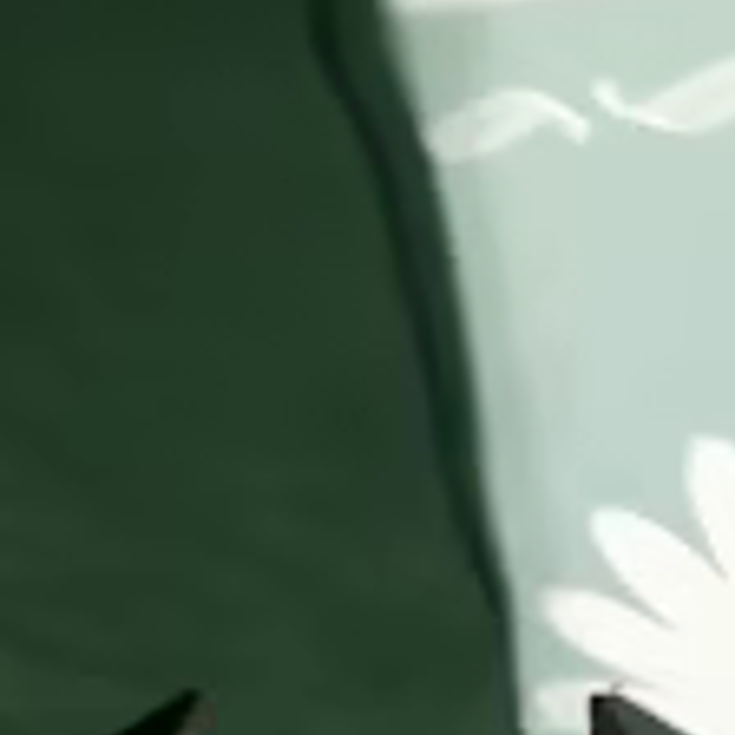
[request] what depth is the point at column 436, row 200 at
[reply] 24.9 cm.
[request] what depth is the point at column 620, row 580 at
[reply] 26.3 cm.
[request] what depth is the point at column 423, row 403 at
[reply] 26.3 cm.
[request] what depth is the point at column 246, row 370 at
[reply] 27.4 cm.
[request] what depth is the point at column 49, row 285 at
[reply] 28.3 cm.
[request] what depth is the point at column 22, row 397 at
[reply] 29.7 cm.
